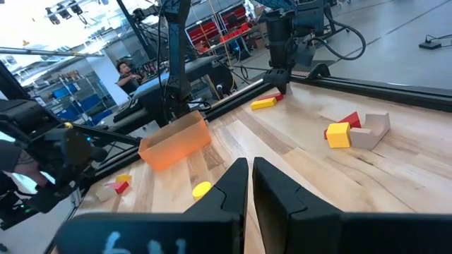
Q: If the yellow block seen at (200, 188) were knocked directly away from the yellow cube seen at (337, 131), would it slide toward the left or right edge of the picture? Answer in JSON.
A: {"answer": "left"}
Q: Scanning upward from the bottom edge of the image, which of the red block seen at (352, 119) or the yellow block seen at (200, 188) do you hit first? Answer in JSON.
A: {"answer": "the yellow block"}
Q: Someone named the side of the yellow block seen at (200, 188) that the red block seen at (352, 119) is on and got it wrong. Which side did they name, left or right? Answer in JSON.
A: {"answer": "left"}
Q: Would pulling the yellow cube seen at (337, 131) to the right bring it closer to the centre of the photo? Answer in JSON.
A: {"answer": "no"}
